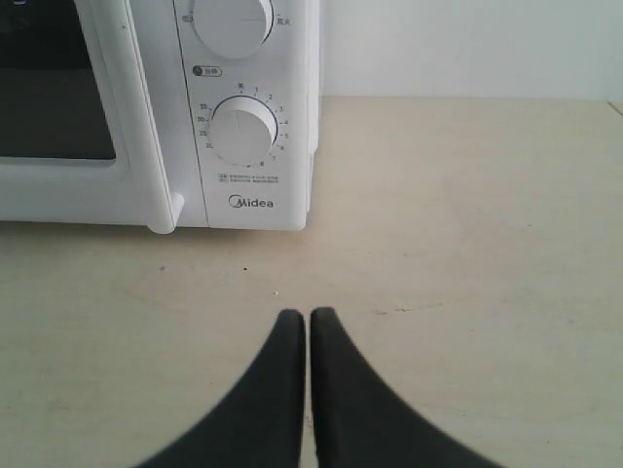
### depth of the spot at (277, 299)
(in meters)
0.363 m

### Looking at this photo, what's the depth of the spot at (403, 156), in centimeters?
54.6 cm

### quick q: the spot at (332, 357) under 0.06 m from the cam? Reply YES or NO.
NO

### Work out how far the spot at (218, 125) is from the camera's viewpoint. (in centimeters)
32.9 cm

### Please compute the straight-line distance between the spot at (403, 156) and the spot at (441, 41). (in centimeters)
18.7 cm

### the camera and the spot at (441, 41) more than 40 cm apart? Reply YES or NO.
YES

